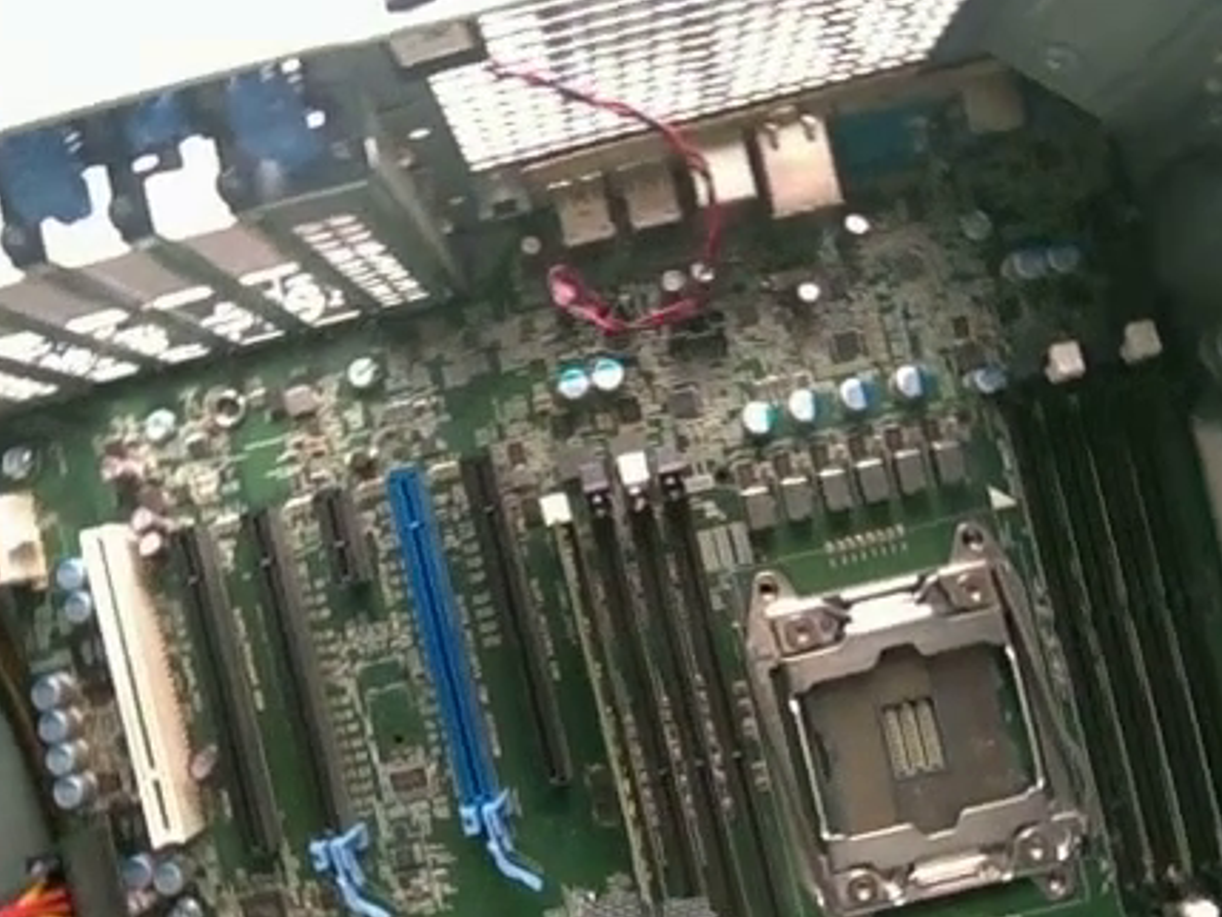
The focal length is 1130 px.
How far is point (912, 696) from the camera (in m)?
0.30
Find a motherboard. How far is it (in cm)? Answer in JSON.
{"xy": [491, 645], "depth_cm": 30.6}
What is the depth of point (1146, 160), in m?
0.28
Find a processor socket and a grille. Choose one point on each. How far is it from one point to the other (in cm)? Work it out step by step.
Processor socket: pixel (915, 744), depth ≈ 29.9 cm
Grille: pixel (699, 38), depth ≈ 22.4 cm
Gap in the image plane ≈ 17.0 cm
Depth gap = 29.9 - 22.4 = 7.5 cm
Straight-line distance = √(gap in the image plane² + depth gap²) = √(17.0² + 7.5²) = 18.6 cm
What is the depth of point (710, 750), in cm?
30.2
